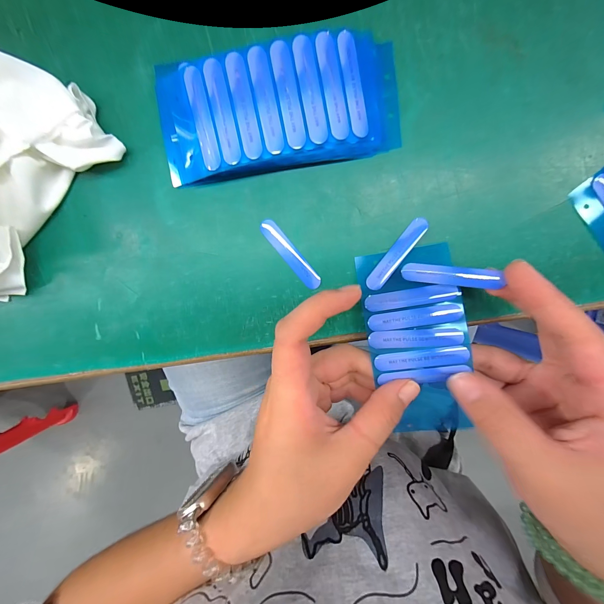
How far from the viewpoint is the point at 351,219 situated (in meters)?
0.17

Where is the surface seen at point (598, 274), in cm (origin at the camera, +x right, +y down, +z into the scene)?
(18.1, -1.7, 17.2)

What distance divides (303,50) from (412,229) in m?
0.11

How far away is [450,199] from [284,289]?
11.2 centimetres

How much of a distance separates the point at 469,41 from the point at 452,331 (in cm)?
15.9

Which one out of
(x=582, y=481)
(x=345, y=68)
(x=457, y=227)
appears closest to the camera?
(x=582, y=481)

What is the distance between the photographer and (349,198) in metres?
0.17

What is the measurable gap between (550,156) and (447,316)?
10.9 cm

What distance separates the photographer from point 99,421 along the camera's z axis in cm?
107.4

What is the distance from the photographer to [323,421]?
149 mm

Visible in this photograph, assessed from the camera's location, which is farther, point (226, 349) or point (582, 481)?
point (226, 349)

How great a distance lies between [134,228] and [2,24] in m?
0.13

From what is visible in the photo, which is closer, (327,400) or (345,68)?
(345,68)

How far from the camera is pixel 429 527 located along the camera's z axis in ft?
0.59

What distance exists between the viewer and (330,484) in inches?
5.71

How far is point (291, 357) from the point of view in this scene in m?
0.14

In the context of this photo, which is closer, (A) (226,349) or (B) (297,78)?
(B) (297,78)

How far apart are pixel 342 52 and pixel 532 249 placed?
0.507ft

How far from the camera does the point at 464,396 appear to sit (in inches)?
5.77

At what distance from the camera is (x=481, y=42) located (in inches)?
6.05

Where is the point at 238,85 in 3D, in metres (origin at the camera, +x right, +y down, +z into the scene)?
(-0.033, -0.112, 0.146)

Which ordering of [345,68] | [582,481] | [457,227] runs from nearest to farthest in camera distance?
[582,481]
[345,68]
[457,227]

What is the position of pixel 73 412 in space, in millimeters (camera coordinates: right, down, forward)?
(-831, 401, 1025)
